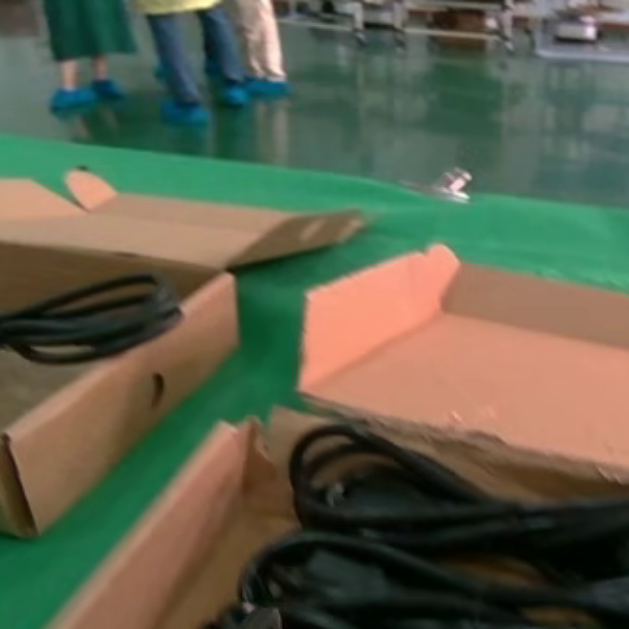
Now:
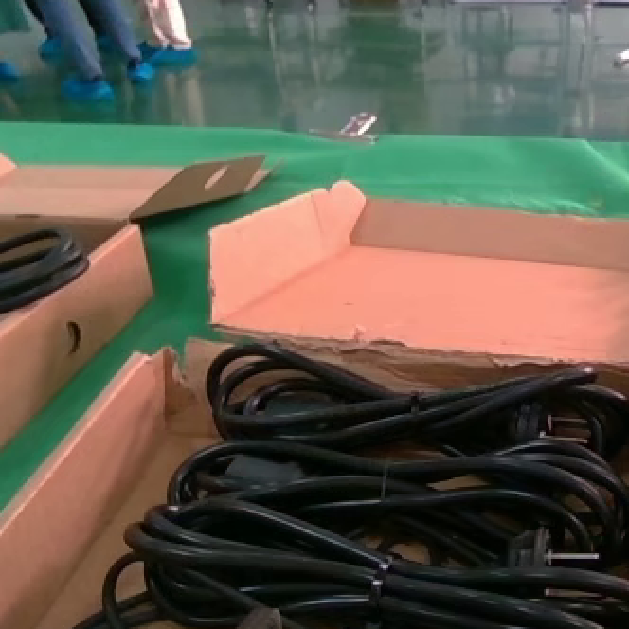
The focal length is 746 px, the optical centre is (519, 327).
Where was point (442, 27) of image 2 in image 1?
[525, 79]
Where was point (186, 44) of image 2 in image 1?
[280, 77]
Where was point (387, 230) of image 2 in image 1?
[480, 299]
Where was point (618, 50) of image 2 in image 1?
out of view
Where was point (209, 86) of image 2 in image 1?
[296, 117]
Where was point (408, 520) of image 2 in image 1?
out of view
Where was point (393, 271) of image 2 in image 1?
[485, 347]
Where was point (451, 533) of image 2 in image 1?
out of view
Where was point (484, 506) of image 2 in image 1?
out of view
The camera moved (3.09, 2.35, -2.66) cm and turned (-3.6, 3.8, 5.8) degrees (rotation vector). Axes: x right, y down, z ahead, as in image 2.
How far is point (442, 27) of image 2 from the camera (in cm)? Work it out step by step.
Same point in image 1: (525, 79)
Lens distortion: small
Corrected for the turn = (525, 79) rotated by (3.6, -3.8, -5.8) degrees = (447, 28)
Parallax in x = 447 - 442 = 5 px, too small to triangulate
Estimated depth: about 446.2 cm
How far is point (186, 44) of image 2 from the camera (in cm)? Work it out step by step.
Same point in image 1: (280, 77)
Lens distortion: small
Corrected for the turn = (280, 77) rotated by (3.6, -3.8, -5.8) degrees = (190, 46)
Parallax in x = 190 - 186 = 4 px, too small to triangulate
Estimated depth: about 390.0 cm
